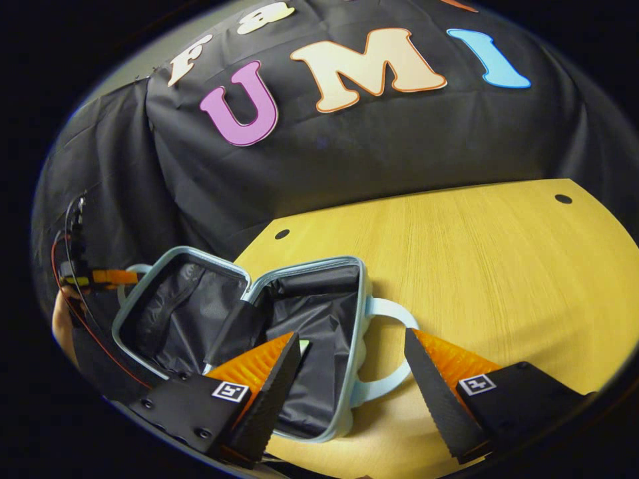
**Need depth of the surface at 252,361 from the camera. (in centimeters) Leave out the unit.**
10.2

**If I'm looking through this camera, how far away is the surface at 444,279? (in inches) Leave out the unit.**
12.4

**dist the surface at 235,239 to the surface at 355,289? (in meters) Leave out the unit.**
0.747

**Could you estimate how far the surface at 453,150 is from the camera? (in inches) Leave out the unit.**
18.8

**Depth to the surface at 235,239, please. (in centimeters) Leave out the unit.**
93.4

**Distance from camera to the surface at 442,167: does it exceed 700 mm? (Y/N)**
N

